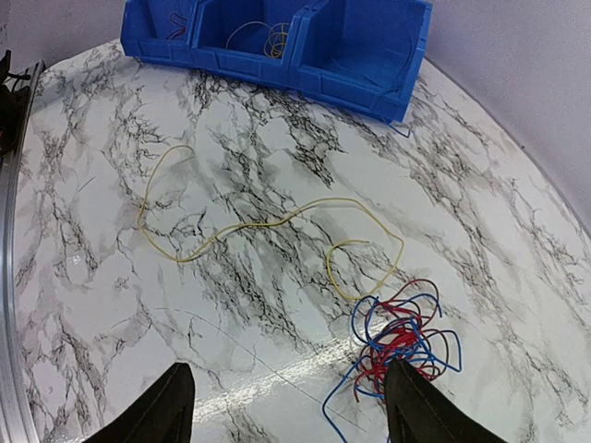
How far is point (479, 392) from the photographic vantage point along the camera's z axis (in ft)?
0.744

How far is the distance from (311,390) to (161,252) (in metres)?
0.188

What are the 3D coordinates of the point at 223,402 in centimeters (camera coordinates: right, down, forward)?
(-5.3, 15.0, 22.7)

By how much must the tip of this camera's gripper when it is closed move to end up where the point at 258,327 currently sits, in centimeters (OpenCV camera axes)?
(-2.7, 4.1, 16.8)

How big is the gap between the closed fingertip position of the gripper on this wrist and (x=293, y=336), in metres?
0.171

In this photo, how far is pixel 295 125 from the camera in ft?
1.270

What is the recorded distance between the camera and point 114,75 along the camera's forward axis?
46.1 centimetres

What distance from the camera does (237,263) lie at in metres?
0.291

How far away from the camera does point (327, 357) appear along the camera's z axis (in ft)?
0.817

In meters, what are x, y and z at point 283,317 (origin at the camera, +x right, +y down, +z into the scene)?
(-0.003, 0.084, 0.267)

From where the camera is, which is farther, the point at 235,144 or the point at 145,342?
the point at 235,144

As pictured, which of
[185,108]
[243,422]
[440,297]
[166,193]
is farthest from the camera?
[185,108]

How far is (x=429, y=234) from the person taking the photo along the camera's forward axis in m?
0.311

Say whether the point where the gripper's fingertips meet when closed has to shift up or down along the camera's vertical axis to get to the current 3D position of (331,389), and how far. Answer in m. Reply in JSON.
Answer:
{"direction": "down", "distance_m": 0.088}

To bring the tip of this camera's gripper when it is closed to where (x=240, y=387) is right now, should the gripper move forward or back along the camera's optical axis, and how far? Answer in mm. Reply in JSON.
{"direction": "forward", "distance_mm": 141}

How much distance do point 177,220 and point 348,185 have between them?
0.604 ft

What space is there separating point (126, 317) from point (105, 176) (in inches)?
7.07

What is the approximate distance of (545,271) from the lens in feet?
0.944

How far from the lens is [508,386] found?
0.226 m

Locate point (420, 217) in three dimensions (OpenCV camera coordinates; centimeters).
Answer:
(14.2, -0.2, 32.2)

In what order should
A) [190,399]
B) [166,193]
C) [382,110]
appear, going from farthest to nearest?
[382,110], [166,193], [190,399]

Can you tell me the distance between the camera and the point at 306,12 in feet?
1.113

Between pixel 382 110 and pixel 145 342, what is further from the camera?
pixel 382 110

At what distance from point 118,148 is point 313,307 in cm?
31.0

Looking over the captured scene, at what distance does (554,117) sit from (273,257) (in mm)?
443

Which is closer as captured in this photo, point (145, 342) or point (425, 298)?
point (145, 342)

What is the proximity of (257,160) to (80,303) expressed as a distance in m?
0.246
